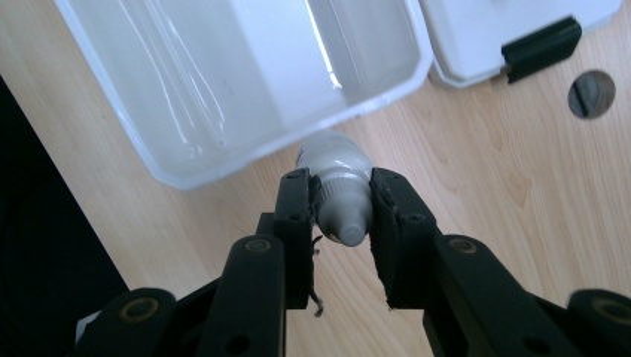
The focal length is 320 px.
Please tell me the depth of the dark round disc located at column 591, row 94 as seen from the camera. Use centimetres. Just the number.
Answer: 32.4
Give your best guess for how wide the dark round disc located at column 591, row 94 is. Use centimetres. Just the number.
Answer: 4.9
